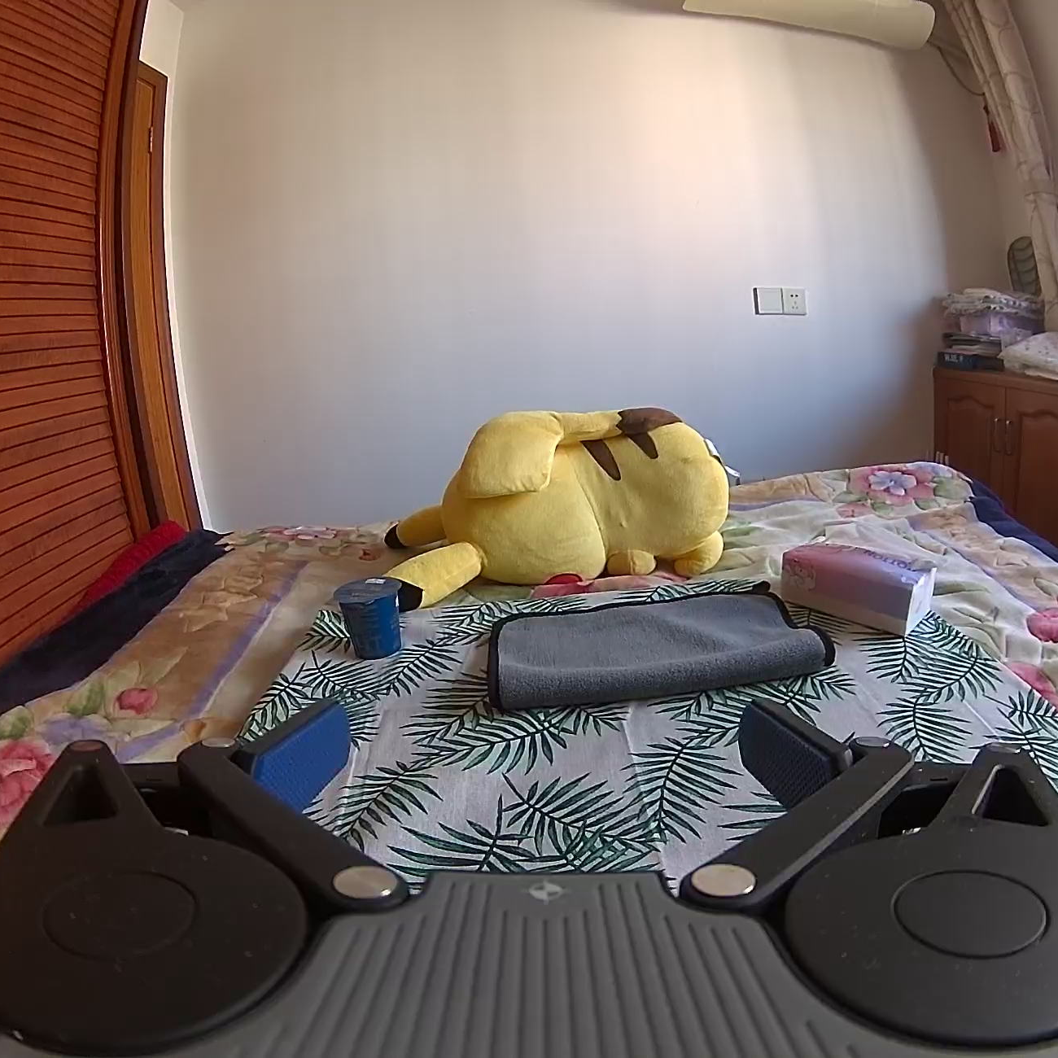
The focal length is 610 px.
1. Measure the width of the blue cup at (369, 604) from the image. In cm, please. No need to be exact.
5 cm
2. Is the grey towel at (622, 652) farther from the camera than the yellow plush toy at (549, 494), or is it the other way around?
the yellow plush toy
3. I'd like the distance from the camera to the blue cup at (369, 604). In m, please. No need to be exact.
0.54 m
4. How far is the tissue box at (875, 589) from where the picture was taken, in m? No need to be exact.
0.52 m
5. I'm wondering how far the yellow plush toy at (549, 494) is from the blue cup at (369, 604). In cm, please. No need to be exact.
28 cm
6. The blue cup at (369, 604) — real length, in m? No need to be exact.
0.08 m
